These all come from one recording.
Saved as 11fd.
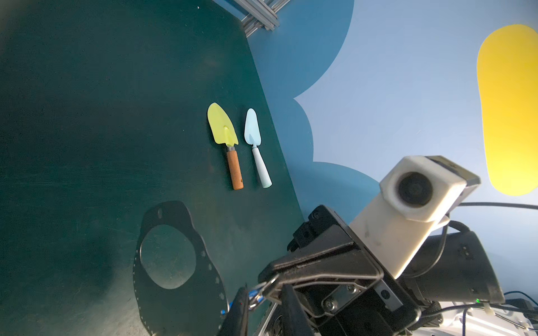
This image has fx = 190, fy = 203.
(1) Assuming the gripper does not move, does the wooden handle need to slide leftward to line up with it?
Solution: No.
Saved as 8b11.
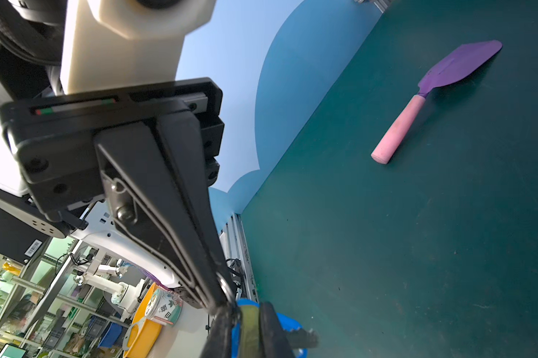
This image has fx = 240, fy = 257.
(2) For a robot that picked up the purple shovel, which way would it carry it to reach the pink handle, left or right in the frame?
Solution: Left.
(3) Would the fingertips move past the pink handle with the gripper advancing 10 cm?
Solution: No.
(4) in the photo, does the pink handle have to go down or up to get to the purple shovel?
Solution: Up.
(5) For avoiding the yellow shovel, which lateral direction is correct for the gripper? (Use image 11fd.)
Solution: Right.
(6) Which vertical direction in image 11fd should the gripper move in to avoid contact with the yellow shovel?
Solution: Down.
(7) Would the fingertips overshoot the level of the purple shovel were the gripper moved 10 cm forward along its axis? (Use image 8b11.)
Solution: No.
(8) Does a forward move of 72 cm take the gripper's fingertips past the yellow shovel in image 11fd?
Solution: Yes.
